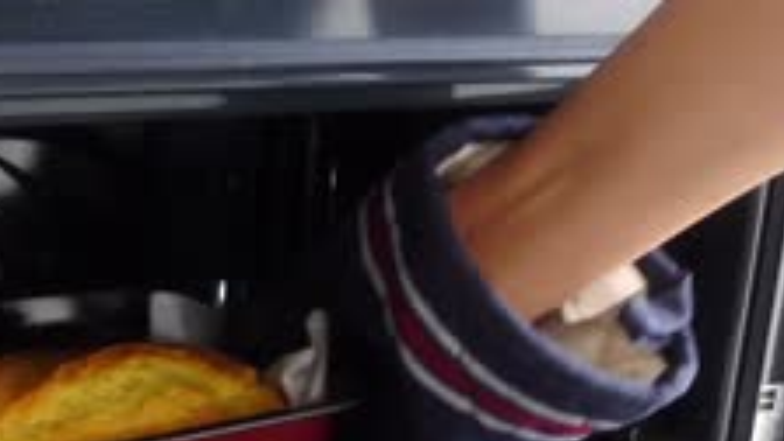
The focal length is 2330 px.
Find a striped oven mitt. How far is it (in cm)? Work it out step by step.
Location: (481, 344)
Edge pixels: (337, 271), (666, 404)
Span in the image = √((666 − 337)² + (404 − 271)²) = 355 px
Physical span ≈ 14.2 cm
Depth = focal length × physical span / span in the image = 2330 × 14.2 / 355 = 93.2 cm
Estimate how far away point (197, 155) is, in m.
1.190
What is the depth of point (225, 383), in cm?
99.3
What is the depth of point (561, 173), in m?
0.882
